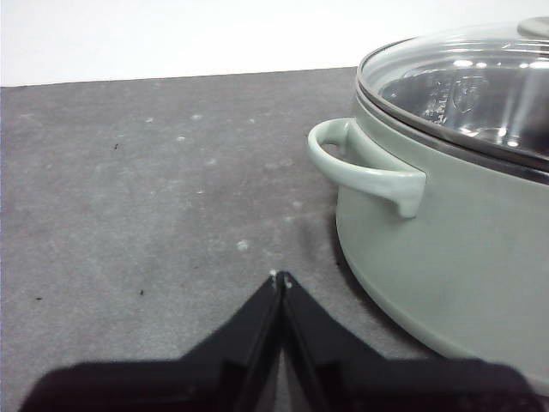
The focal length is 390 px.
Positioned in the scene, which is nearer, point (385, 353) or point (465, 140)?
point (465, 140)

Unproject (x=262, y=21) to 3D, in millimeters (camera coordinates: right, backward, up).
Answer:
(-33, -677, 321)

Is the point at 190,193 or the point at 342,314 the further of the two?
the point at 190,193

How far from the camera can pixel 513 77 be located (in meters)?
0.316

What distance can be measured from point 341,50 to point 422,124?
599 mm

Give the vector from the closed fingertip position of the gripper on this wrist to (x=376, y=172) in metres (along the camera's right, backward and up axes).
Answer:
(0.044, -0.047, 0.042)

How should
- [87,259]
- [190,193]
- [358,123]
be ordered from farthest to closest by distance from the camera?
[190,193] → [87,259] → [358,123]

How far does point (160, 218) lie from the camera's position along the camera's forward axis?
355mm

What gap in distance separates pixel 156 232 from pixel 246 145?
179 mm

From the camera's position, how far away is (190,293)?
279mm

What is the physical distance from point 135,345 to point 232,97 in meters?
0.451

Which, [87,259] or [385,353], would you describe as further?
[87,259]

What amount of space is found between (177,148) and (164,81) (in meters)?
0.271

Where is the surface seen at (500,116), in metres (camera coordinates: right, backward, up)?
(0.185, -0.330, 0.076)

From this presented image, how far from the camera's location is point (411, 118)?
0.182 m

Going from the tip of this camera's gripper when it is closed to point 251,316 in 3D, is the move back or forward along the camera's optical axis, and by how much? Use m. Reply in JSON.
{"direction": "back", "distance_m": 0.035}

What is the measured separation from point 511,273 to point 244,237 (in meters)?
0.209

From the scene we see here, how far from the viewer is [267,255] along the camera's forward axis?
1.017ft

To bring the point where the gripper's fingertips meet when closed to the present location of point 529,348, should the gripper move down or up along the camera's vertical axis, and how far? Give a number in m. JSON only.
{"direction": "down", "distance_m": 0.038}

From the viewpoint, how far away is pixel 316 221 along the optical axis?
13.61 inches

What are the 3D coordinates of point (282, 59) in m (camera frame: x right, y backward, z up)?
(0.003, -0.716, 0.269)

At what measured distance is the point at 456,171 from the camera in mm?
164

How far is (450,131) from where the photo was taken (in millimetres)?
165

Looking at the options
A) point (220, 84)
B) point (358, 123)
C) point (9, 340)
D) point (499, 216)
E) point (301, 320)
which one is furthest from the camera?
point (220, 84)

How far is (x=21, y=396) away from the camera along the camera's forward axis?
219mm

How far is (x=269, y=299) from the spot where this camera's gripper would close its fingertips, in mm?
25

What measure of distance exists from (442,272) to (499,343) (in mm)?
41
